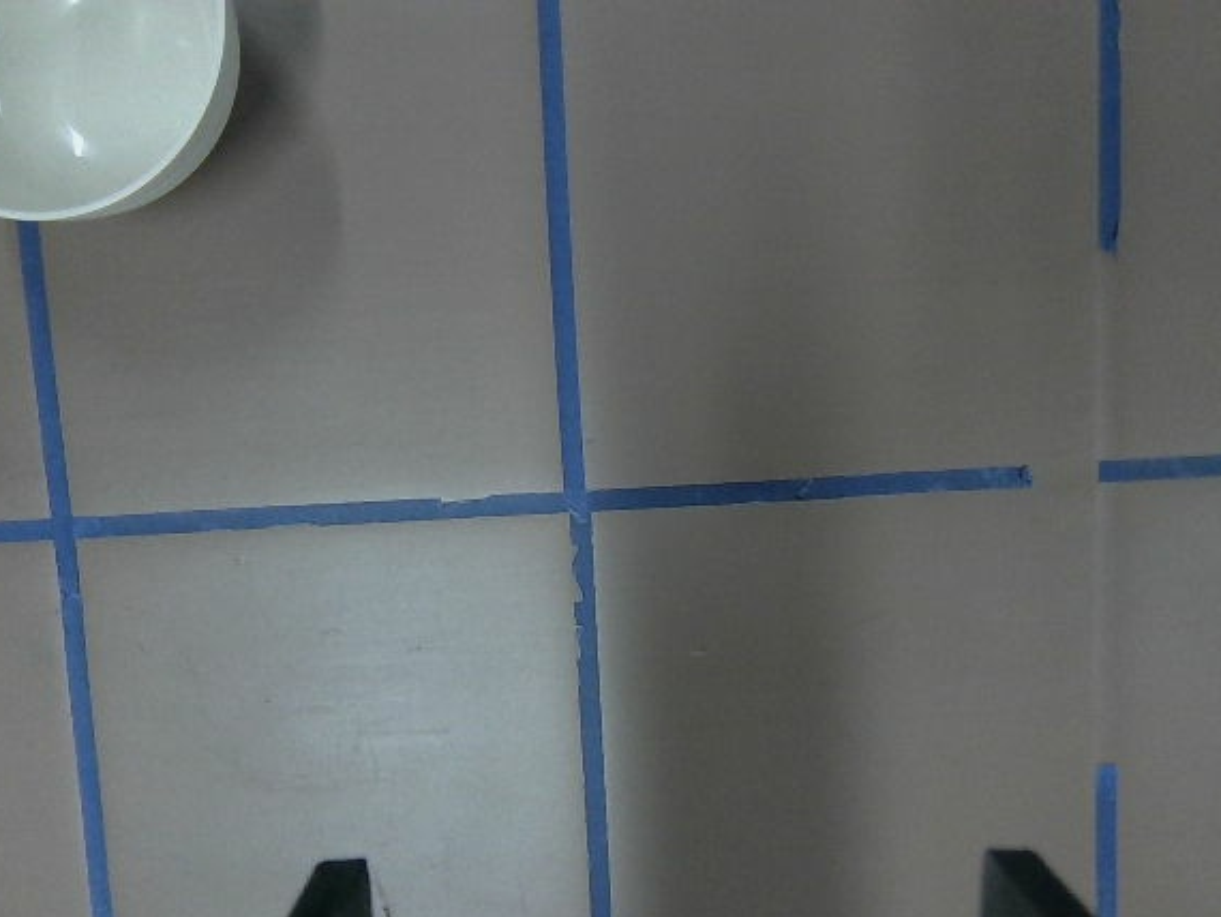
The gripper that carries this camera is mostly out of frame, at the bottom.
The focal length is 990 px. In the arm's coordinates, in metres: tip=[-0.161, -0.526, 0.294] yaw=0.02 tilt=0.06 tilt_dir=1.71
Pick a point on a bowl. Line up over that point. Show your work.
Bowl: at (46, 108)
Spot straight below the gripper: (629, 605)
Gap right in the image: about -0.256 m
Gap up in the image: about 0.229 m
Image right, in the arm's axes = (cos(yaw), sin(yaw)) = (cos(0.02), sin(0.02)) = (1.000, 0.020)
Image up, in the arm's axes = (-sin(yaw), cos(yaw)) = (-0.020, 1.000)
Move = gap right * image right + gap up * image up = -0.256 * (1.000, 0.020) + 0.229 * (-0.020, 1.000) = (-0.261, 0.224) m
New position = tip + move = (-0.161, -0.526) + (-0.261, 0.224) = (-0.422, -0.302) m
Distance to move = sqrt((-0.261)^2 + 0.224^2) = 0.344 m
Lined up to begin with (within 0.02 m)? 0.344 >= 0.02, so no
